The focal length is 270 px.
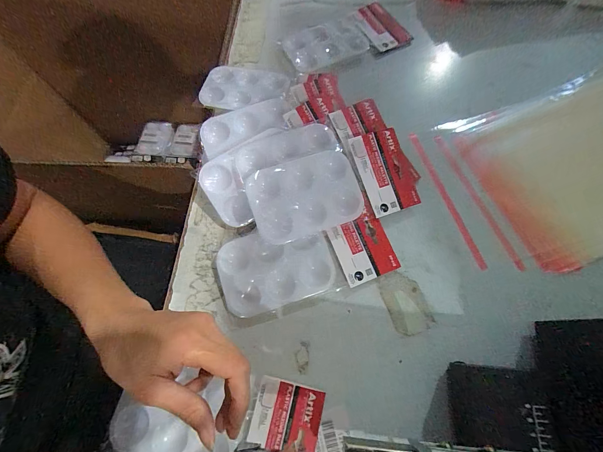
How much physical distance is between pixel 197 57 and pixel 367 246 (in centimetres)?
38.8

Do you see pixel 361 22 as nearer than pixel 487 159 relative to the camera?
No

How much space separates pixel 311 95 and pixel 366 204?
0.165 m

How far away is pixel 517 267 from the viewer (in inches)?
12.11

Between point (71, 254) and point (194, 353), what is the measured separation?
17.0 cm

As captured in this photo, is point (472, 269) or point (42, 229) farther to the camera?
point (472, 269)

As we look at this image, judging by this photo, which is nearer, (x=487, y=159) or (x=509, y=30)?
(x=487, y=159)

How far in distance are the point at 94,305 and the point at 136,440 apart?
14.5cm

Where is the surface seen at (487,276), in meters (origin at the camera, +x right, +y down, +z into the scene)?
(0.209, 0.057, 0.306)

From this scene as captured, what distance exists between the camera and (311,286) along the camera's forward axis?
30.4 cm

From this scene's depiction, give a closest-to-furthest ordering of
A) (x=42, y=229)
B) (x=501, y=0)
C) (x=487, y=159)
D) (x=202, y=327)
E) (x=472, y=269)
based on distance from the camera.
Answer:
(x=202, y=327) → (x=42, y=229) → (x=472, y=269) → (x=487, y=159) → (x=501, y=0)

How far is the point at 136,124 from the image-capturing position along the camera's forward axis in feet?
2.911

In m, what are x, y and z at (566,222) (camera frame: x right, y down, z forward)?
(0.319, -0.003, 0.328)

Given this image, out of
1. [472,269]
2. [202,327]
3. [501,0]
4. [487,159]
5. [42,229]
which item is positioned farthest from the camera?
[501,0]

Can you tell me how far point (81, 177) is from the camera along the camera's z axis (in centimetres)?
52.9

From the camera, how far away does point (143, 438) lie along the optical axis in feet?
0.845

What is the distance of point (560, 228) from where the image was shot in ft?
1.068

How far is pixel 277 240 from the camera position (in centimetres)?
30.6

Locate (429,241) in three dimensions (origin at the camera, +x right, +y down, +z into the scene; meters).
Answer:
(0.151, 0.018, 0.322)

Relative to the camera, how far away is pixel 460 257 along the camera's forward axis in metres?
0.316

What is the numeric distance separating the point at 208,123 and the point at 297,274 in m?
0.227

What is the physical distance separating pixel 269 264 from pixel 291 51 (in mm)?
352

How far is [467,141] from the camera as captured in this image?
1.197 ft
